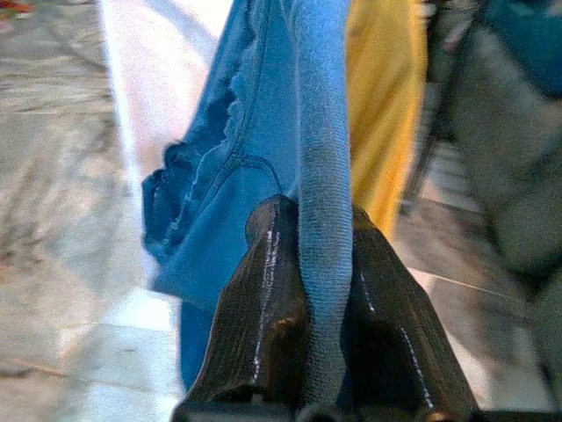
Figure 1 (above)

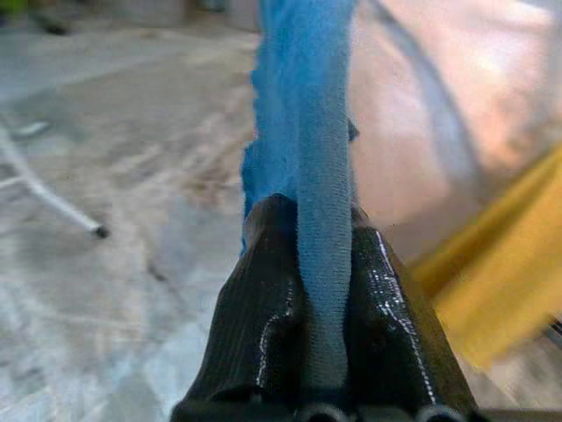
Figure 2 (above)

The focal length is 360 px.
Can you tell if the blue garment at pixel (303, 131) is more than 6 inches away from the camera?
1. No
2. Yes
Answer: 1
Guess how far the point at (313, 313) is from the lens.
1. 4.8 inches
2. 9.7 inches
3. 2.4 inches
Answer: 3
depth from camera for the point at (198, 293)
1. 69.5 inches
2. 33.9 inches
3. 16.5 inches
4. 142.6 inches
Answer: 2
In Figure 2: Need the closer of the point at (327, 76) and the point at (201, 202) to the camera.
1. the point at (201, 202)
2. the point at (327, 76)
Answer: 2
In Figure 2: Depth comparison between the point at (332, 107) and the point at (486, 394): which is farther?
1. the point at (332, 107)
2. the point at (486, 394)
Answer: 2
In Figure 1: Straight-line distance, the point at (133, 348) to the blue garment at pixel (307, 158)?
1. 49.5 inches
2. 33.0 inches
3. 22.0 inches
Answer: 2
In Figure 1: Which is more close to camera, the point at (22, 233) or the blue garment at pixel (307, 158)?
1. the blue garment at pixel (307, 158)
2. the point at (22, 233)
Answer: 1
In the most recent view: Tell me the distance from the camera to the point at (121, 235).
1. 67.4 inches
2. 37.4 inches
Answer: 2
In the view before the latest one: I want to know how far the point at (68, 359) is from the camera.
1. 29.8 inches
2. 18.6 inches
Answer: 1
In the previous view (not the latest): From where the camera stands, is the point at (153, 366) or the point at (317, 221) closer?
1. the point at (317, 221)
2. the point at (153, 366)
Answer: 1
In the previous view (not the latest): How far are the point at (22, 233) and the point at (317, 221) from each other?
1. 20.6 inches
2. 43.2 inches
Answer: 2
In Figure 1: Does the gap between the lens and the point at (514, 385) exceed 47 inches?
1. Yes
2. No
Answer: 2
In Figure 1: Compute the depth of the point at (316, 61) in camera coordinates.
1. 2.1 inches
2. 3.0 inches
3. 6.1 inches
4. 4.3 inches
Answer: 2
